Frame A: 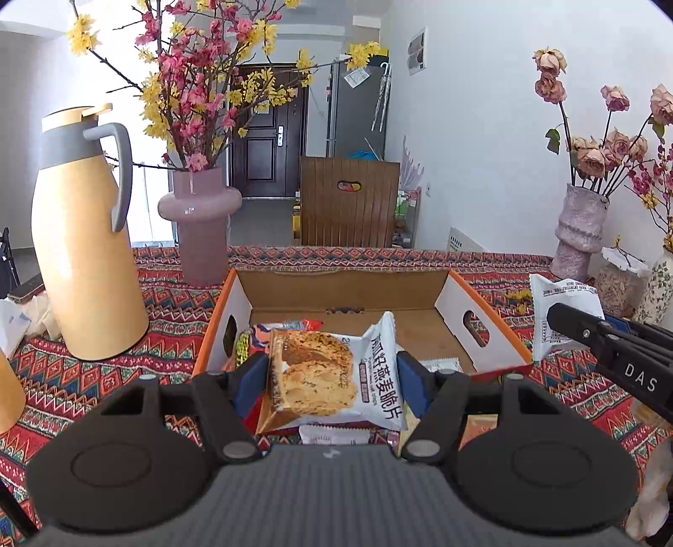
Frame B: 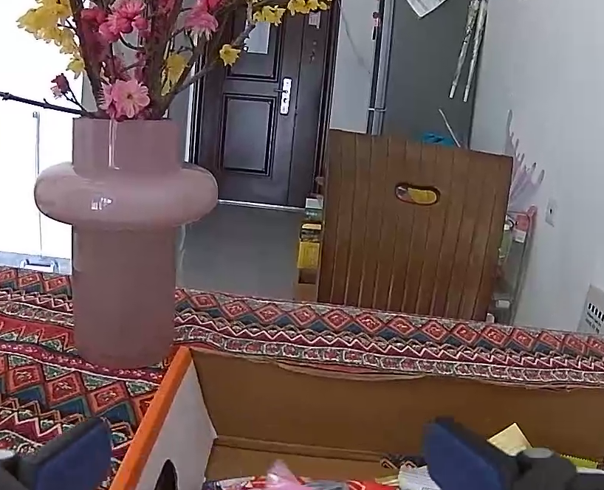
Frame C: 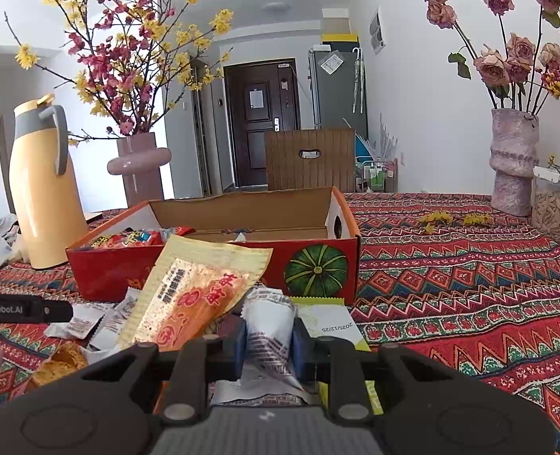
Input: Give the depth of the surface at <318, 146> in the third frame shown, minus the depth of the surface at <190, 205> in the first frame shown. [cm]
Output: 78.0 centimetres
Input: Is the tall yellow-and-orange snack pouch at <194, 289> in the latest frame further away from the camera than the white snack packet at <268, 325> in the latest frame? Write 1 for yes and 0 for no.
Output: 1
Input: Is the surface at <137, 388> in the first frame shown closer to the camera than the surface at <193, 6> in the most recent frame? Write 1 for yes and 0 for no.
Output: 1
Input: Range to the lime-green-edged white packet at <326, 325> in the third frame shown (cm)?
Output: 21.2 centimetres
